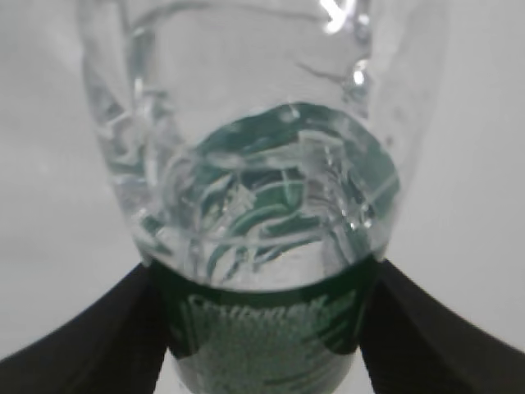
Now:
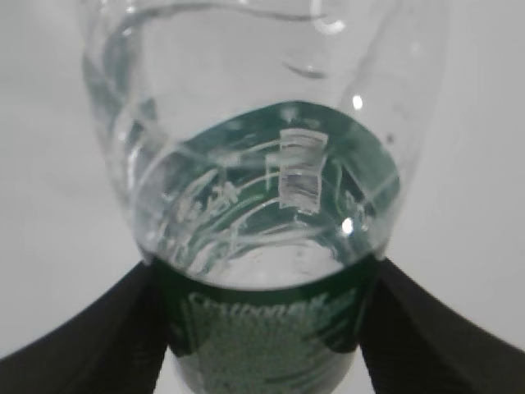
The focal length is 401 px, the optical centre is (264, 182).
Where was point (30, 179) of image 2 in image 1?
[53, 220]
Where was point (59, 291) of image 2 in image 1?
hidden
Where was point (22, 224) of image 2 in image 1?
[46, 265]
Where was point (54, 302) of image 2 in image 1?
hidden
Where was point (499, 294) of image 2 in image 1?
out of view
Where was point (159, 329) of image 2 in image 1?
on the gripper
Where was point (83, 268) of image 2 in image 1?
hidden
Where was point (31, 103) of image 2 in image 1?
[53, 145]
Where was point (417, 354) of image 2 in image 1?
on the gripper
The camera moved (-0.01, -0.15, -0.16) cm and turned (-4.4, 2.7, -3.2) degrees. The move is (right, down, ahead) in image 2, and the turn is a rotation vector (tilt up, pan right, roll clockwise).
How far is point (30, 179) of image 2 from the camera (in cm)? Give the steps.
In image 1: (53, 220)
Lens distortion: small
With the camera's turn undone = (53, 220) rotated by (4.4, -2.7, 3.2) degrees = (28, 177)
Shift in x = 28 - 30 = -2 px, too small to triangulate
Depth by eye: about 20.6 cm
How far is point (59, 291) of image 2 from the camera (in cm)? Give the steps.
In image 1: hidden, so can't triangulate
Depth by eye: about 24.9 cm
